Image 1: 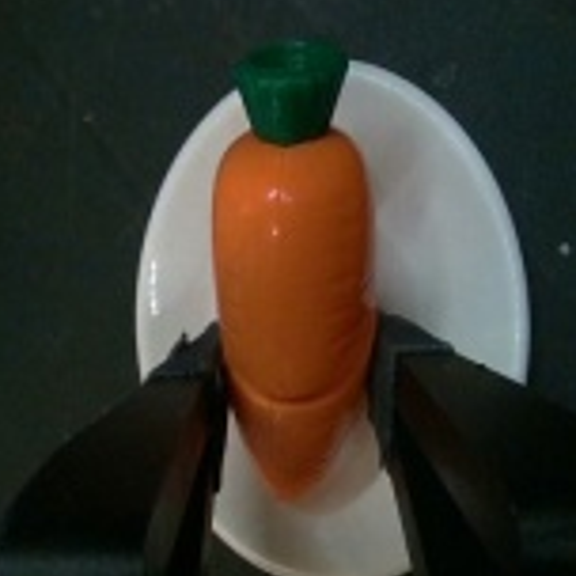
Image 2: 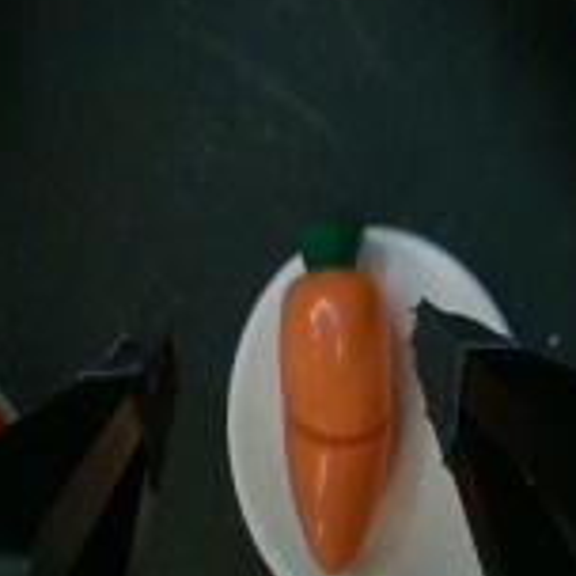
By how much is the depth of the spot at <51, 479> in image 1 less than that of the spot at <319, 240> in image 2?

16.3 cm

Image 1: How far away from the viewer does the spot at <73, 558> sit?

7.0 cm

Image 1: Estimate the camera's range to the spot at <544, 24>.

14.7 cm

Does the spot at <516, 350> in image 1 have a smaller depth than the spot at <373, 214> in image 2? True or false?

true

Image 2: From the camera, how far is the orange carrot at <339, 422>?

23.1 cm

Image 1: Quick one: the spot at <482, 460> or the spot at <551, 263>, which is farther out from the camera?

the spot at <551, 263>

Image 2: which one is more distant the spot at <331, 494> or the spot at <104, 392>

the spot at <331, 494>

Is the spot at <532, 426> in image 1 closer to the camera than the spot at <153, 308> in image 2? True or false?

true

